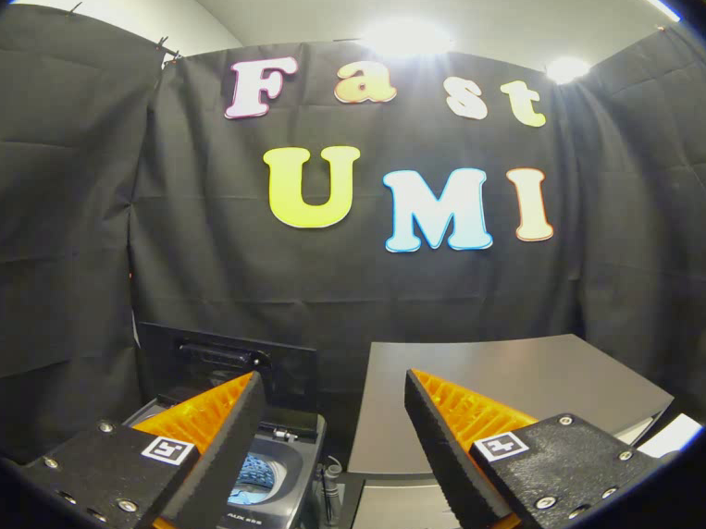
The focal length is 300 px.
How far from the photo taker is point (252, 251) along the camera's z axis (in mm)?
943

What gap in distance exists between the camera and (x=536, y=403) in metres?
0.24

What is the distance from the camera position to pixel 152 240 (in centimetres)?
83.6

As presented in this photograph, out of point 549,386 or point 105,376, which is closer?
point 549,386

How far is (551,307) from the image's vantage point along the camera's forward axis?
0.95m

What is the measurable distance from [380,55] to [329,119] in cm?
43.5

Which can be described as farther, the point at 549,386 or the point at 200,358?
the point at 200,358

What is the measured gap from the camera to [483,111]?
955 mm

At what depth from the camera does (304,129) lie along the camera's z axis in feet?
3.18

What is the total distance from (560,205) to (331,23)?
8.098 ft

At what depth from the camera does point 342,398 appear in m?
0.99

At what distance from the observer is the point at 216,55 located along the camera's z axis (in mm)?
895

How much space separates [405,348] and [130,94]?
128.4 cm

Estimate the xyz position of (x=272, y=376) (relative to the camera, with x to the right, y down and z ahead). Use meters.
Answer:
(-0.127, 0.209, 0.446)

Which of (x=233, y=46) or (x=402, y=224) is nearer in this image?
(x=402, y=224)

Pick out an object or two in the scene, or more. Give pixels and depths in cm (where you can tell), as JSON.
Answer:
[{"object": "booth wall", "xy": [331, 304], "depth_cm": 98.1}, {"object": "washing machine", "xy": [272, 483]}]

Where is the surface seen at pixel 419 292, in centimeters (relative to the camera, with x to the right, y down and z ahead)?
(21.9, 10.7, 97.9)

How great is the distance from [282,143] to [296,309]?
65.7 cm
